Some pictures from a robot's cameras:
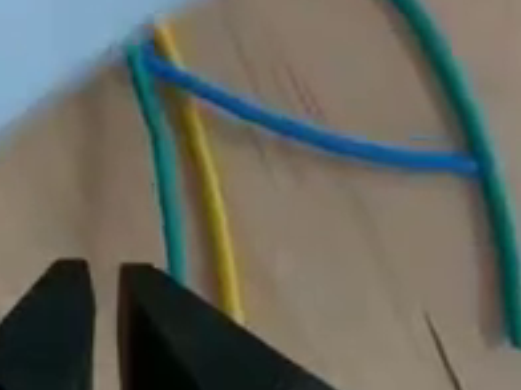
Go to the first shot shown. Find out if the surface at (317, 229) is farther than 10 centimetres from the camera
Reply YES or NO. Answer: YES
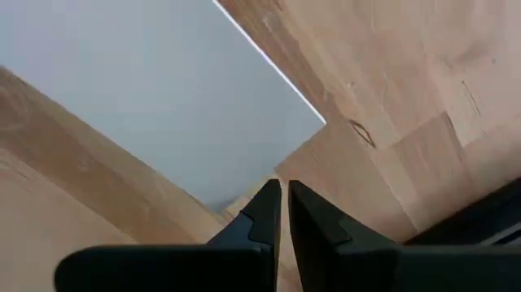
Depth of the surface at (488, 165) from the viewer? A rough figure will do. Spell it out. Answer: fifteen centimetres
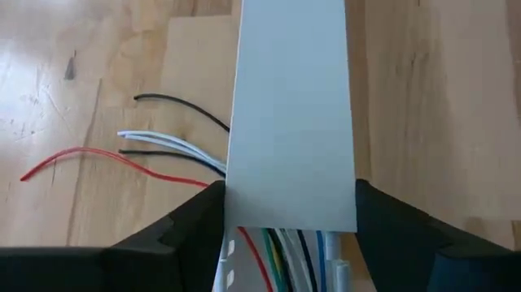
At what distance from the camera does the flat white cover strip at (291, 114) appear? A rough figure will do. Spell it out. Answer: eleven centimetres
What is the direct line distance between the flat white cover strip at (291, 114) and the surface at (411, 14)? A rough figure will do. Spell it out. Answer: twelve centimetres
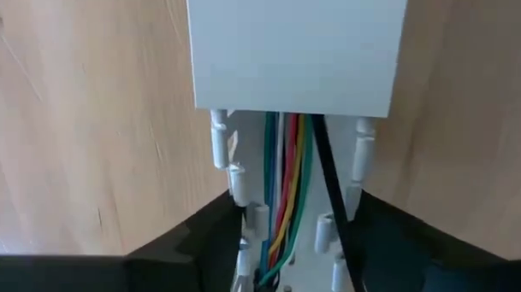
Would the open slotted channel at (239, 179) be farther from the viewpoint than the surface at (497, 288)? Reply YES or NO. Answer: YES
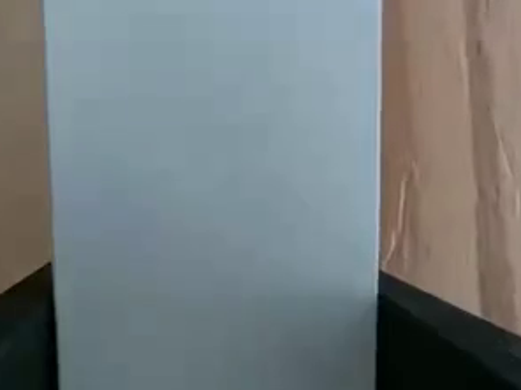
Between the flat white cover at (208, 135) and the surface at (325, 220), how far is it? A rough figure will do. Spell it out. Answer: two centimetres
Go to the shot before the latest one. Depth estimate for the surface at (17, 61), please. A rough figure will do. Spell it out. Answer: thirteen centimetres
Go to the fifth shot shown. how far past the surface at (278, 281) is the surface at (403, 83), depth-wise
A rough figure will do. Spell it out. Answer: five centimetres
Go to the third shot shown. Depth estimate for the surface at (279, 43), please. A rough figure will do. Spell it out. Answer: eleven centimetres
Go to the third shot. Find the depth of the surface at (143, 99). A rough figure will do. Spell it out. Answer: seventeen centimetres
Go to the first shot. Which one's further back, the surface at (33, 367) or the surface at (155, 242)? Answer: the surface at (155, 242)
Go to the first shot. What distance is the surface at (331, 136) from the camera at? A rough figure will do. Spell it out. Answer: fourteen centimetres
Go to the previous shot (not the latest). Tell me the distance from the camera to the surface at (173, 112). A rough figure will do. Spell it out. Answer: thirteen centimetres
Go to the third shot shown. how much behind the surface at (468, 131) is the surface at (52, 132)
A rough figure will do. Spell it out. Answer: three centimetres
